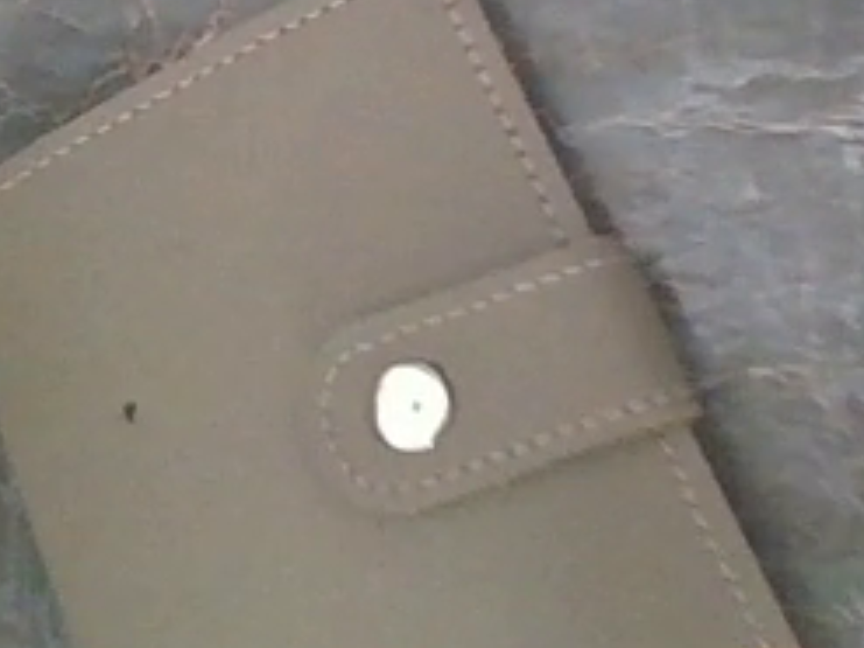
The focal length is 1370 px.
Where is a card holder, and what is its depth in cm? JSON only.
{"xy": [337, 394], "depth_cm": 16.1}
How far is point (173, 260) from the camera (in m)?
0.171
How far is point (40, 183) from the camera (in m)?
0.178
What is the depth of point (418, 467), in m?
0.158
